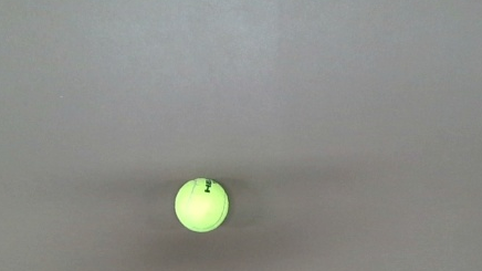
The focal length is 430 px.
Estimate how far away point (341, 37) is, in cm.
52.4
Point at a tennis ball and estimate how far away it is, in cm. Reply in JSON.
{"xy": [202, 200], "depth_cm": 49.5}
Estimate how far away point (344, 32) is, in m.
0.52
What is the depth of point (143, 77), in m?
0.53
